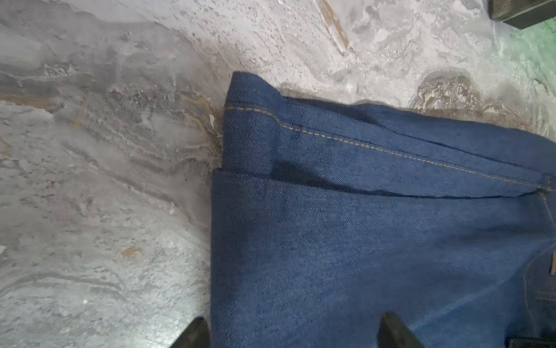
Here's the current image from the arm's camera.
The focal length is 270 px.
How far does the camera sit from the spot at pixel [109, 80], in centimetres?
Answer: 14.2
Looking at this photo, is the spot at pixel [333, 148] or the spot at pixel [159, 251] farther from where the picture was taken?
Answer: spot at pixel [333, 148]
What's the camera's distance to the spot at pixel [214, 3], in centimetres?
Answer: 16.1
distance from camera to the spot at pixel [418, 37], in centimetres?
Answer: 22.4
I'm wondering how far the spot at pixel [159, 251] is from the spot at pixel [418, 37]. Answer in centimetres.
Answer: 25.1
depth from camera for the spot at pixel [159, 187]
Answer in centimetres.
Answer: 15.1
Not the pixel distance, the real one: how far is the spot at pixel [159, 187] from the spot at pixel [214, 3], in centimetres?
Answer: 10.5
